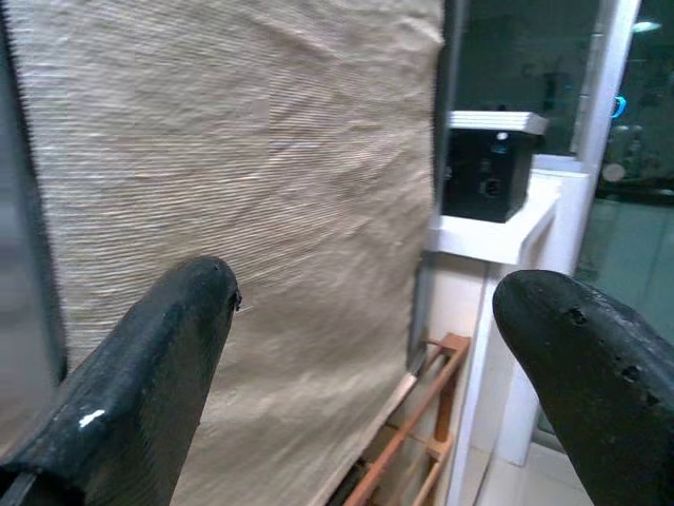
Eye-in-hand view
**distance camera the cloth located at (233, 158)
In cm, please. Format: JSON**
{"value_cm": 18.7}

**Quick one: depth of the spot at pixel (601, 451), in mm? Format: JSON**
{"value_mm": 69}

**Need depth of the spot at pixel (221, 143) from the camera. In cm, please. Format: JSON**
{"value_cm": 18.1}

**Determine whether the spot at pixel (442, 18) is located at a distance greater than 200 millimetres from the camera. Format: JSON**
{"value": true}

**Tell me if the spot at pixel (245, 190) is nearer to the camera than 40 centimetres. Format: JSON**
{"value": true}

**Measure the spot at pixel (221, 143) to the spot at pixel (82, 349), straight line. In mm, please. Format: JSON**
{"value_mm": 100}

